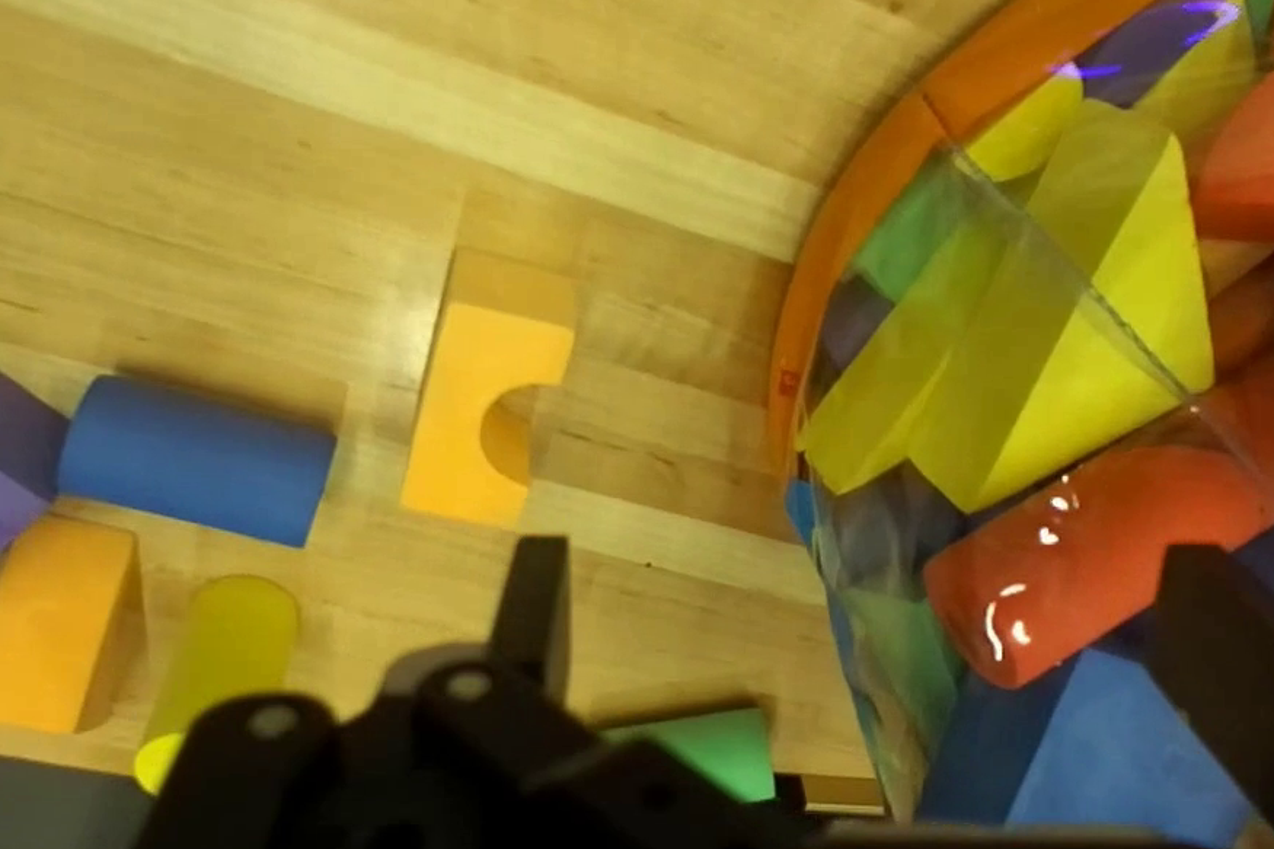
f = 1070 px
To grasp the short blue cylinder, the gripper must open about 1.5 in.
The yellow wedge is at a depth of 9.5 in.
